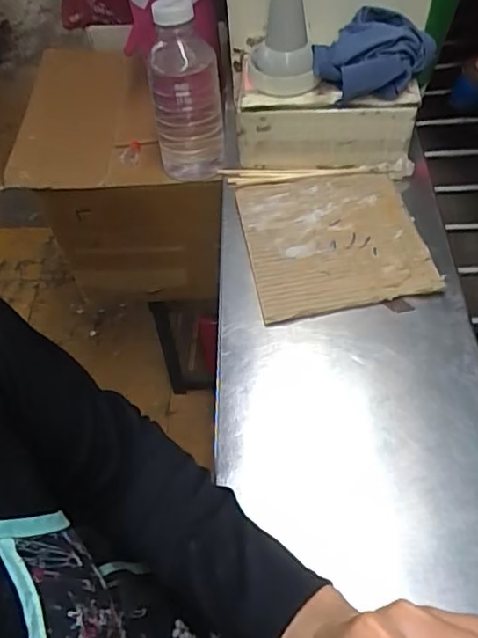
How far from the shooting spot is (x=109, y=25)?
0.939 metres

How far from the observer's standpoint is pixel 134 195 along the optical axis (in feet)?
2.639

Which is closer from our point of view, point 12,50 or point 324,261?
point 324,261

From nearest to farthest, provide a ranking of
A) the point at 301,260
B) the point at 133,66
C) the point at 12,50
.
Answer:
the point at 301,260 → the point at 133,66 → the point at 12,50

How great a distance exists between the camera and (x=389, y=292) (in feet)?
1.800

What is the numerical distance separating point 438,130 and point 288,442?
1.677 feet

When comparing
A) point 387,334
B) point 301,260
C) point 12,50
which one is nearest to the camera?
point 387,334

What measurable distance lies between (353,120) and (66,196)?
42.6 centimetres

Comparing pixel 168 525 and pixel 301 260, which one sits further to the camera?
pixel 301 260

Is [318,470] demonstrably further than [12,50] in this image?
No

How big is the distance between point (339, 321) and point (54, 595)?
0.367 m

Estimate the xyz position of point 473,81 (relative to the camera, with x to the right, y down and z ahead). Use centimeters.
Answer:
(30.9, -31.3, 73.3)

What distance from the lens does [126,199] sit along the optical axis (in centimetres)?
81.0

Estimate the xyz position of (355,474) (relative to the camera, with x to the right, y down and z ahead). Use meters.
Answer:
(0.093, 0.124, 0.459)

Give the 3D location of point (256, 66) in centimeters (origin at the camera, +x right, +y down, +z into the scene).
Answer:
(1.9, -27.7, 60.7)

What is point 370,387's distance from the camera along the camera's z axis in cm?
49.8

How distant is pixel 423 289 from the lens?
0.550m

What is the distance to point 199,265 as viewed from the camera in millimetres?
950

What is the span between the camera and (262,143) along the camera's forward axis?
0.632 metres

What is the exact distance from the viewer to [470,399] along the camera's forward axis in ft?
1.610

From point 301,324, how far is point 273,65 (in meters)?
0.284

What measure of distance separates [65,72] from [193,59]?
391 mm

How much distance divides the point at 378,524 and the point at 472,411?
0.424 ft
